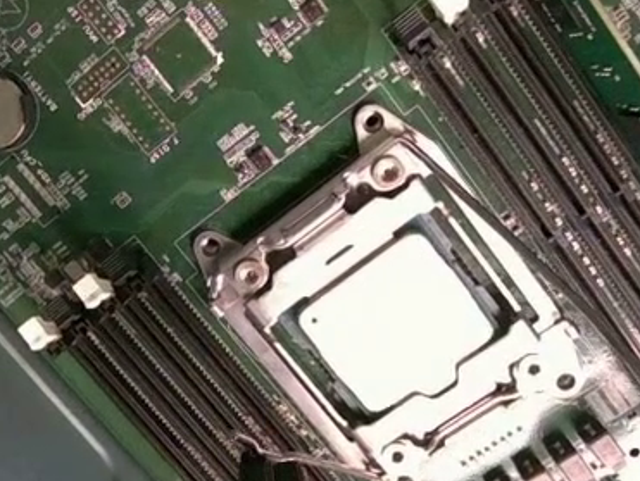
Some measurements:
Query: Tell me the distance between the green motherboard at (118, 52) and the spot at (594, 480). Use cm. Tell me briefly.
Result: About 19.1cm, straight-line.
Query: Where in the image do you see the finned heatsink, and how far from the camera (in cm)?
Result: There isn't a finned heatsink in this view.
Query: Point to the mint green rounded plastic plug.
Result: I can't find the mint green rounded plastic plug in this picture.
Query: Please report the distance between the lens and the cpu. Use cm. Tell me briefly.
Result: Close to 19.6cm.
